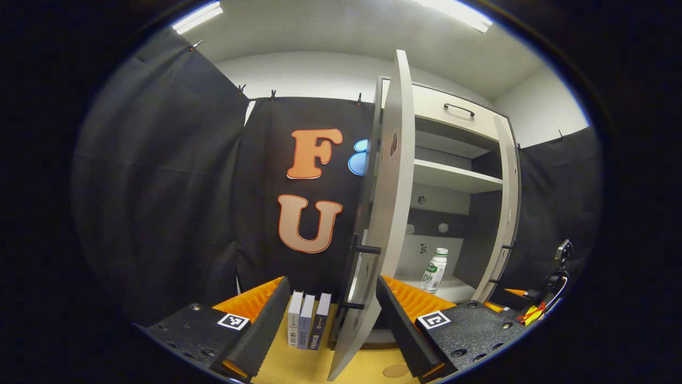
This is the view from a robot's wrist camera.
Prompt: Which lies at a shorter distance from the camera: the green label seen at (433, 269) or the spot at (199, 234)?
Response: The green label seen at (433, 269) is the nearer one.

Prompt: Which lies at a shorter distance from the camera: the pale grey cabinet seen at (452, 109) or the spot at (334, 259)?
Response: The pale grey cabinet seen at (452, 109) is the nearer one.

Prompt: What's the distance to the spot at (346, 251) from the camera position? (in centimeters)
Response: Maybe 83.9 centimeters.

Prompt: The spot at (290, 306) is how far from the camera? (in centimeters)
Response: Looks like 42.5 centimeters.

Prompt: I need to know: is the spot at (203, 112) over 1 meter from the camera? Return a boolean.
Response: false

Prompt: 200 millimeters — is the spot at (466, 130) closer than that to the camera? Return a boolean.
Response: false

